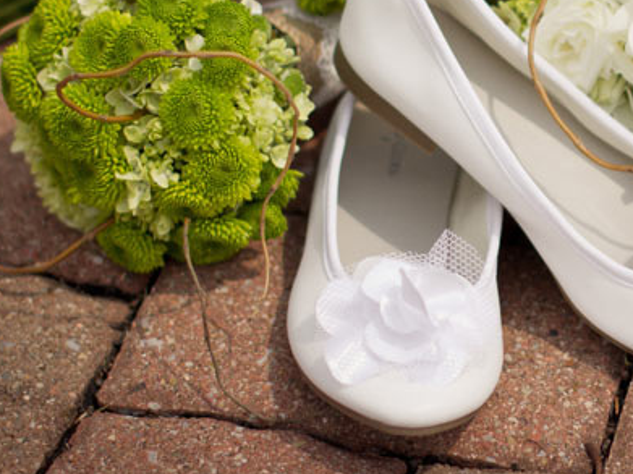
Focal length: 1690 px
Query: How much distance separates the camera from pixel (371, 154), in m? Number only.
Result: 0.766
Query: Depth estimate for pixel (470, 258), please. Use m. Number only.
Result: 0.693
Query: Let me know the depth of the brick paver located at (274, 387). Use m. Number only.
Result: 0.697
